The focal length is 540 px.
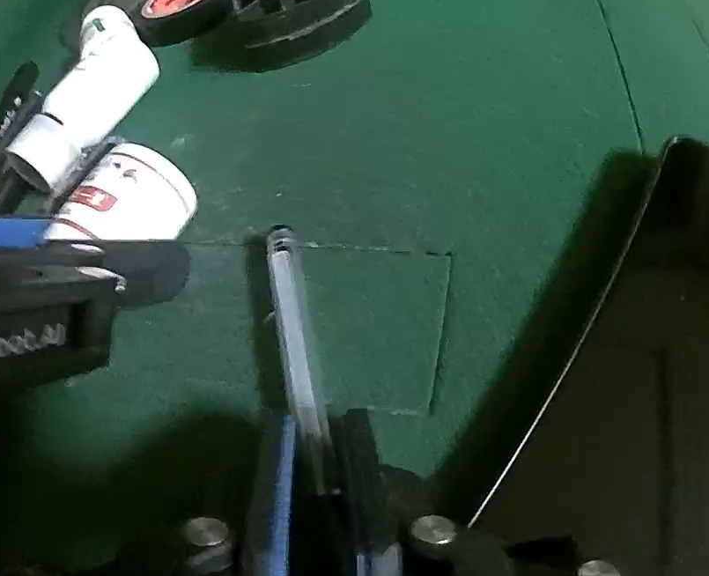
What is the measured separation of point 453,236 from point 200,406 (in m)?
0.090

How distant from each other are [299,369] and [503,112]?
12.1 cm

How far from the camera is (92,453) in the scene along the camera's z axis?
144 mm

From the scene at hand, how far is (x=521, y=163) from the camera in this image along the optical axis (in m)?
0.175

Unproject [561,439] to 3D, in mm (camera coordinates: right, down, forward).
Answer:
(47, 34, 115)

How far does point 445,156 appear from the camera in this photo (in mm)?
183

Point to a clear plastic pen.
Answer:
(297, 333)

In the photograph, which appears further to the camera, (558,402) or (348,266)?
(348,266)

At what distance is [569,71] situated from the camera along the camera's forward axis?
198mm

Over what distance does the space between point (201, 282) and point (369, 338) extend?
6.0cm

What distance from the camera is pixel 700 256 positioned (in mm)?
130

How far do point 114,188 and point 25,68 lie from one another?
208 mm

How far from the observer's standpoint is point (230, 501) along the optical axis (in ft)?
0.291

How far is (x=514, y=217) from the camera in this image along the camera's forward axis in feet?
0.536

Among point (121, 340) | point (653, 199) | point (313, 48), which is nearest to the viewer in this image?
point (653, 199)

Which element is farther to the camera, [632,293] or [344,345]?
[344,345]

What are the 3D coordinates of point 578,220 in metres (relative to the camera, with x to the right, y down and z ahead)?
(0.070, -0.021, 0.159)

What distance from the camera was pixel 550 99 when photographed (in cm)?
19.1
